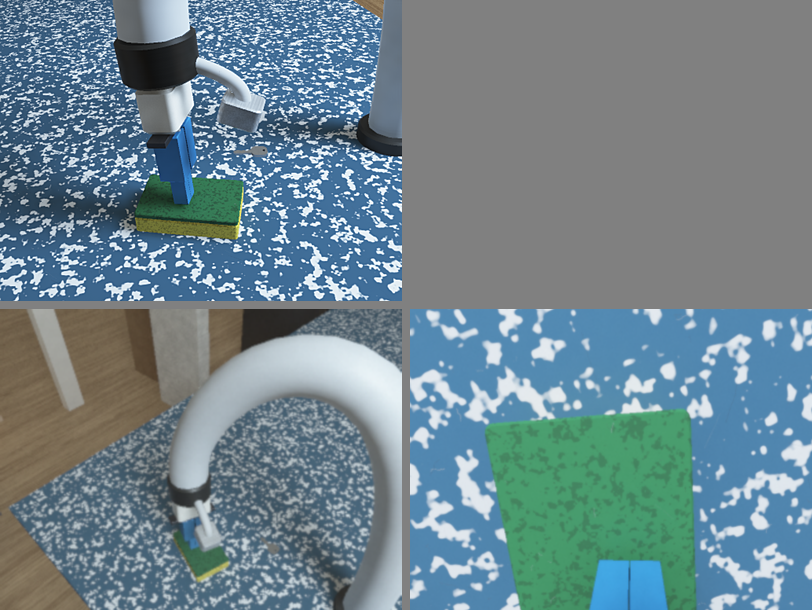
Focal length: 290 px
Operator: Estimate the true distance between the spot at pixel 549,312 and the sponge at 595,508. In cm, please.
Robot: roughly 7.9 cm
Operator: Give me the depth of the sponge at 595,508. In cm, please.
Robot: roughly 10.4 cm
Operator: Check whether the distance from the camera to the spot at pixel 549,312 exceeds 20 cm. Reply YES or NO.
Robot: NO
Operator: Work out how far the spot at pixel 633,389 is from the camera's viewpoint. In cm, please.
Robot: roughly 12.4 cm
